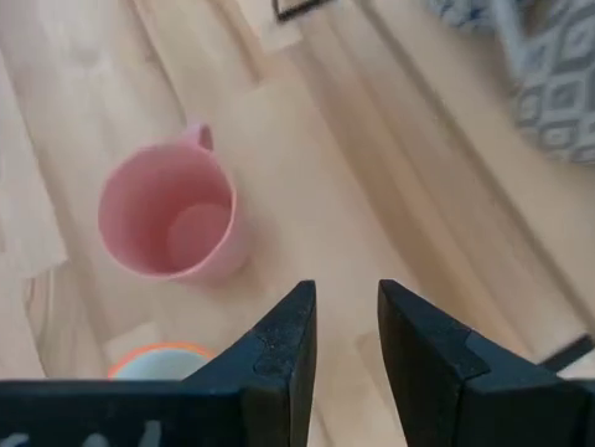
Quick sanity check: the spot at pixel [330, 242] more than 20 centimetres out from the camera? Yes.
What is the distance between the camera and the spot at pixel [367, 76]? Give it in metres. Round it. 0.38 metres.
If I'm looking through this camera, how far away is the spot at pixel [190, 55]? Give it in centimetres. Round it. 39 centimetres.
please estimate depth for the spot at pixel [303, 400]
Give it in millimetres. 77 millimetres.
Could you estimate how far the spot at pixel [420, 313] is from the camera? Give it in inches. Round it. 3 inches.
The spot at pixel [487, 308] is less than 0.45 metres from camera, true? Yes.
